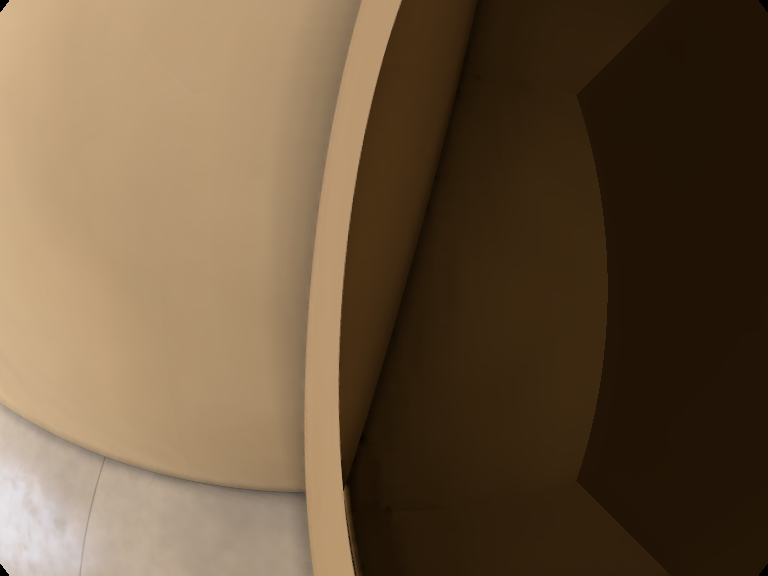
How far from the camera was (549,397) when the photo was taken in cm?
8.5

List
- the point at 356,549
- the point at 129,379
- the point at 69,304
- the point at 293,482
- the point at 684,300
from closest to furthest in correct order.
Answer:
1. the point at 684,300
2. the point at 69,304
3. the point at 129,379
4. the point at 356,549
5. the point at 293,482

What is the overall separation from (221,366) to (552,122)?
327 millimetres

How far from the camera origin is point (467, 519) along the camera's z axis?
0.369 ft

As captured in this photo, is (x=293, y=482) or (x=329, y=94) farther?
(x=293, y=482)

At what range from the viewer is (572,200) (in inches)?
3.20

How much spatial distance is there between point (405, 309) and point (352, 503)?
401 millimetres

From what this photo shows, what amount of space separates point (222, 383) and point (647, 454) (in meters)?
0.343

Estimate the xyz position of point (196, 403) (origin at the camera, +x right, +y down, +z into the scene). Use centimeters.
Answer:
(-23.3, 14.4, 28.1)

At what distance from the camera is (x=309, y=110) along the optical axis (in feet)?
0.518

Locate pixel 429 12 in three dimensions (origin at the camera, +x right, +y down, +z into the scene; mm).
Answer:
(31, -191, 129)

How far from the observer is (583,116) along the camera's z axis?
71mm

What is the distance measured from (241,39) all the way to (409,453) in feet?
1.067

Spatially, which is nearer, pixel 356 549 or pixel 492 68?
pixel 492 68

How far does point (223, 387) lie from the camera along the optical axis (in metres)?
0.273

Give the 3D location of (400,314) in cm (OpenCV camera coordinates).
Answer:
(1.5, 2.3, 25.1)

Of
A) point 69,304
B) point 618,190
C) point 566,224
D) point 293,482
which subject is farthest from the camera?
point 293,482

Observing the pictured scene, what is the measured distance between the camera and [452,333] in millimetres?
160

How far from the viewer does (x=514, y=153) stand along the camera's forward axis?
0.366ft

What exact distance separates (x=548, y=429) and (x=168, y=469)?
661 millimetres

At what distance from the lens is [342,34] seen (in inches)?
5.21

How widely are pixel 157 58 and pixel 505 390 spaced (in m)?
0.294

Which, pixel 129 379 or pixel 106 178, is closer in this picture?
pixel 106 178
